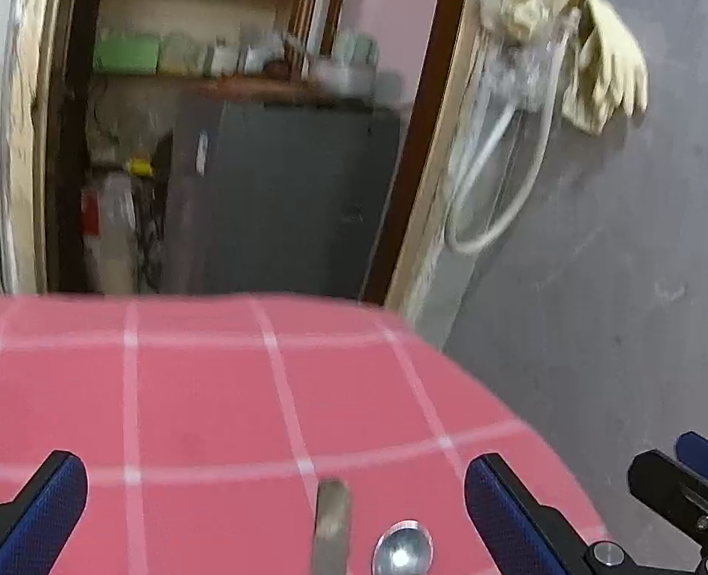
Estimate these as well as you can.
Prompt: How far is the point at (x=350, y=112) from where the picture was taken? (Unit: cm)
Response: 110.1

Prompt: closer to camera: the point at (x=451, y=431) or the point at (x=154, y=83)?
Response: point at (x=451, y=431)

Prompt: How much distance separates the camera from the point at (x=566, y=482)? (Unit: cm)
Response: 29.5

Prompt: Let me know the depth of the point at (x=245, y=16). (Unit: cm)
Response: 170.1

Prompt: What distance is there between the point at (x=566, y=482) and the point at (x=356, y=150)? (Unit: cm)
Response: 99.6

